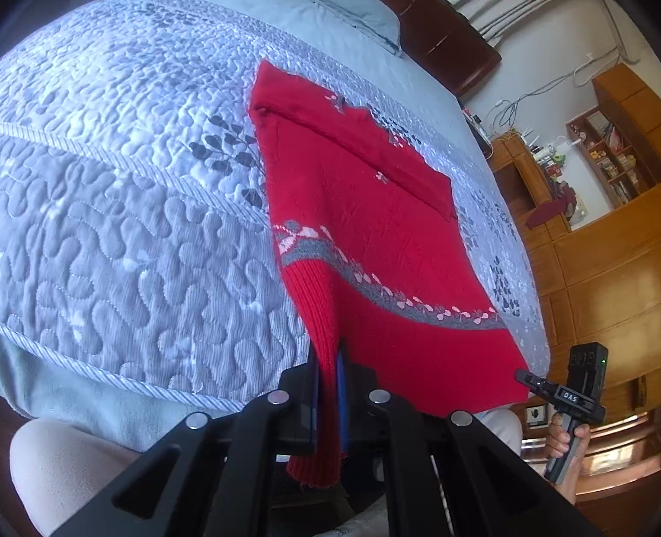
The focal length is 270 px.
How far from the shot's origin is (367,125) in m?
0.477

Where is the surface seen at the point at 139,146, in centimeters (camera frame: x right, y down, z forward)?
(-16.8, -11.0, 17.2)

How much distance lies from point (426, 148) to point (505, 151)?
2.001 meters

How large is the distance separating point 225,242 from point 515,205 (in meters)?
2.813

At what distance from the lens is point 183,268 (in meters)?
0.168

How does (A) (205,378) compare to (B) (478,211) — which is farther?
(B) (478,211)

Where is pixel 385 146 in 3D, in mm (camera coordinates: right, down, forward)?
(108, -237, 470)

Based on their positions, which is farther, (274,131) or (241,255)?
(274,131)

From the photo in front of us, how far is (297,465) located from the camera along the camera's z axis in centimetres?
9.4

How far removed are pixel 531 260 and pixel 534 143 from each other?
1.295 m

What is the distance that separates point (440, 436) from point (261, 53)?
59.1 centimetres

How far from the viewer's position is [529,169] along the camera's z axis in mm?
1711

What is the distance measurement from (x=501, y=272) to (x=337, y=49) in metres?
0.834

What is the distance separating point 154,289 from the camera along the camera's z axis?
150mm

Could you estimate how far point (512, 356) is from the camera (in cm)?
30.1

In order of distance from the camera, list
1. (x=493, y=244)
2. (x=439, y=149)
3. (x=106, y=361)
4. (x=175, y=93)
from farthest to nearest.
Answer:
1. (x=439, y=149)
2. (x=493, y=244)
3. (x=175, y=93)
4. (x=106, y=361)

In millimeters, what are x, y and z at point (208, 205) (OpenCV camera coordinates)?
(-101, -53, 201)

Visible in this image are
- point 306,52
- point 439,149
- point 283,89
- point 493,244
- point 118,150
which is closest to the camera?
point 118,150

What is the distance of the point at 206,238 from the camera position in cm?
18.9

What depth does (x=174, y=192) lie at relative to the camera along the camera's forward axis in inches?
7.23

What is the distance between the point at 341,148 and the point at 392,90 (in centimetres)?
58.3

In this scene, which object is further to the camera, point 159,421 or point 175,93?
point 175,93

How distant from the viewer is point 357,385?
88 millimetres
